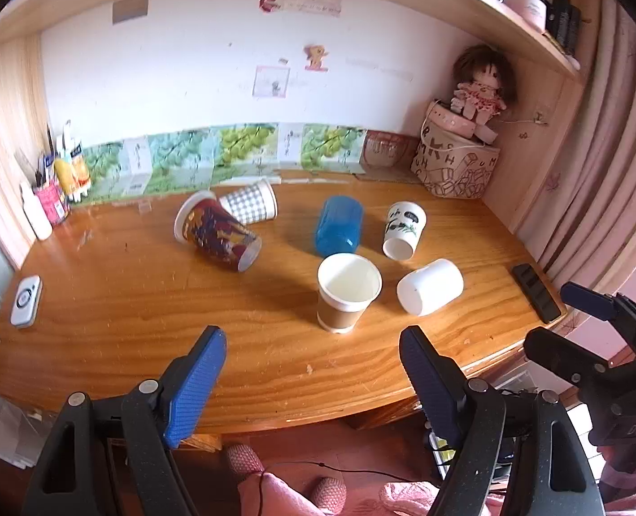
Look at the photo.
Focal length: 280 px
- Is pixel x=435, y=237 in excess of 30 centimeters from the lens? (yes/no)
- yes
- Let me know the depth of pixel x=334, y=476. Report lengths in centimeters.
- 74.7 centimeters
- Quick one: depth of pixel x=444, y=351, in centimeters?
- 34.1 centimeters
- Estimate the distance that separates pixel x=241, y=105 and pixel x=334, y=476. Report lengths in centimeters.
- 115.1 centimeters
